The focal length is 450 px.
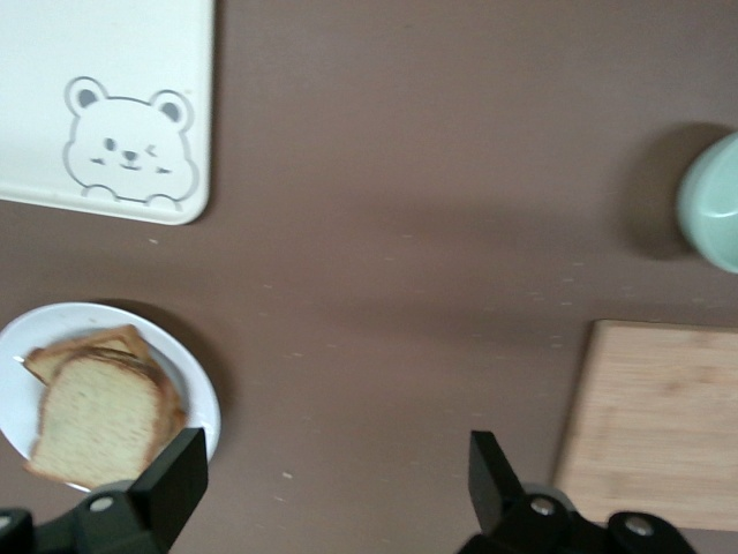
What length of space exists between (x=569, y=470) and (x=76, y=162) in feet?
1.861

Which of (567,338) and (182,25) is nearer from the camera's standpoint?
(182,25)

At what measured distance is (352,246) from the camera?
16.22 inches

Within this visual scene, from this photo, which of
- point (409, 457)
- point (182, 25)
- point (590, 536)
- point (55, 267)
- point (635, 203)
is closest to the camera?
point (590, 536)

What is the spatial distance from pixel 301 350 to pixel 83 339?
0.203 m

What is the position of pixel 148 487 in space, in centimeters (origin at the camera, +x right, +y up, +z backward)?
(-5.7, -5.3, -11.3)

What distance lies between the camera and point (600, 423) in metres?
0.450

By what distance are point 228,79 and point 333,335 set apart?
247mm

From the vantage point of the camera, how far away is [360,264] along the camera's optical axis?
1.371 ft

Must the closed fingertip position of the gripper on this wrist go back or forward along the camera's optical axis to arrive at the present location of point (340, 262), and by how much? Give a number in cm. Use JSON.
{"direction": "forward", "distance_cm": 25.4}

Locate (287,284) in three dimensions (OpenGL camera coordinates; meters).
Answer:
(-0.080, -0.005, -0.426)

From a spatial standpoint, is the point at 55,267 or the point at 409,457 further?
the point at 409,457

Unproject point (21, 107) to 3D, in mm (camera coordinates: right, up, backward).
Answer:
(-298, 145, -376)

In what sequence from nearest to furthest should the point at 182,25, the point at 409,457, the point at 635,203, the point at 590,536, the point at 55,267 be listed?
1. the point at 590,536
2. the point at 182,25
3. the point at 635,203
4. the point at 55,267
5. the point at 409,457

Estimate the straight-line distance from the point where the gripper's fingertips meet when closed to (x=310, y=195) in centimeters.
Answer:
27.3

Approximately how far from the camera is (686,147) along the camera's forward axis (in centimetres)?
37.5

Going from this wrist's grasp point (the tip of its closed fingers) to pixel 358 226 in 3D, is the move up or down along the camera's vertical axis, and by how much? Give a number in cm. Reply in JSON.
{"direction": "up", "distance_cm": 10.7}

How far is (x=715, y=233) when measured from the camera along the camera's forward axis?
378mm

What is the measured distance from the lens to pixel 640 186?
387mm

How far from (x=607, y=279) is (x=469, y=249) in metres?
0.134

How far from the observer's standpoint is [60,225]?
411 millimetres

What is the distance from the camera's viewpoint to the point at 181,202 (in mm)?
395

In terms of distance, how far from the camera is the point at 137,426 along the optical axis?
0.406m

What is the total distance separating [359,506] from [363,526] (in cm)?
3.2

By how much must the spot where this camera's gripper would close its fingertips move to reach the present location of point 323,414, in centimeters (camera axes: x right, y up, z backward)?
(-4.1, -8.4, -30.9)

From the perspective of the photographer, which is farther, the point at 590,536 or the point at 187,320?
the point at 187,320
